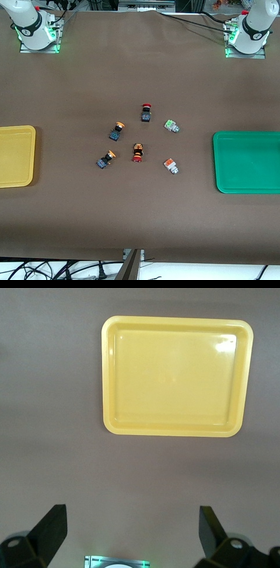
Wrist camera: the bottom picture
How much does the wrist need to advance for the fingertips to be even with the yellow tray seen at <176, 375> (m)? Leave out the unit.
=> 0.392
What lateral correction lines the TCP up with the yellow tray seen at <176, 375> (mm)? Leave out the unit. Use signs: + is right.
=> +77
